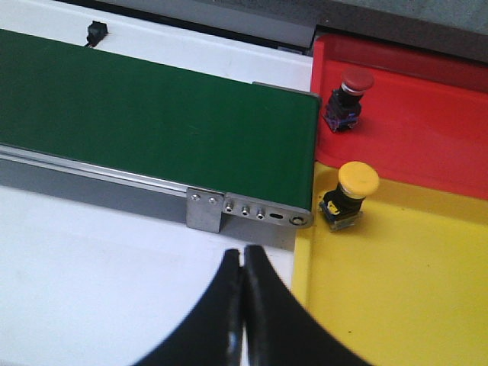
need width of the red button at 358,79
=> 0.036 m
Estimate the real-world distance between the red button at 358,79 and the yellow button at 358,178.
=> 0.142 m
Which is at less depth: the red button at 358,79 or the yellow tray at 395,282?
=> the yellow tray
